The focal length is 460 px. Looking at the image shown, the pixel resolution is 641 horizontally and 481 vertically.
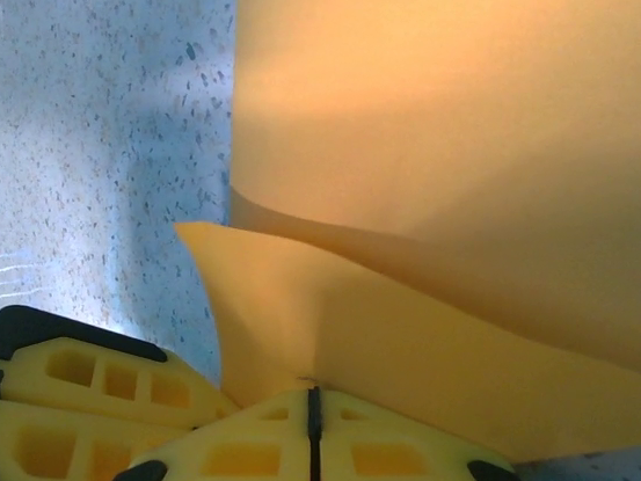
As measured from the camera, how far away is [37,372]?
9.1cm

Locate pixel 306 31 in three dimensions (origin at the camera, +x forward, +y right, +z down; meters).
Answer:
(0.086, -0.003, -0.040)

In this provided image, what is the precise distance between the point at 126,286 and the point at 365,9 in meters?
0.13

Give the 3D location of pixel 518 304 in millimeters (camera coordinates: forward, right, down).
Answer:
(65, 28, 9)

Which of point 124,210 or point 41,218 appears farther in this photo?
point 41,218

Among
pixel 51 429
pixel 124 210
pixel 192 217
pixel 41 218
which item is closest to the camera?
pixel 51 429

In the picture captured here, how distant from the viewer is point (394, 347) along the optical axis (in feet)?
0.26

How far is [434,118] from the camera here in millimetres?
70

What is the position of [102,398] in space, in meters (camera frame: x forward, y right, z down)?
(0.094, -0.046, 0.034)

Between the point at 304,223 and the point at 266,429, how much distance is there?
0.133 ft

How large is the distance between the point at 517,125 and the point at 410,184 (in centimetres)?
1.9

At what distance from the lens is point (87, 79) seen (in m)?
0.16

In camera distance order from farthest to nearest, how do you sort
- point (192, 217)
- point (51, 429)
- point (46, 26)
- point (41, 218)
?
point (41, 218), point (46, 26), point (192, 217), point (51, 429)

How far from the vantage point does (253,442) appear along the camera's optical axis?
0.07 m

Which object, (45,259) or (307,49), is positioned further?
(45,259)

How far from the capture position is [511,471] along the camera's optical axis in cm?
6.1

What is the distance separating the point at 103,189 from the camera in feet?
0.54

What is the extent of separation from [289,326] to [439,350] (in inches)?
1.37

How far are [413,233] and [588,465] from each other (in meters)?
0.04

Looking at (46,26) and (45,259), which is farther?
(45,259)

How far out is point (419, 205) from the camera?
74 millimetres

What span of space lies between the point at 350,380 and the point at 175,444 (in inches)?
1.36

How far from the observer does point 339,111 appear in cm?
8.3
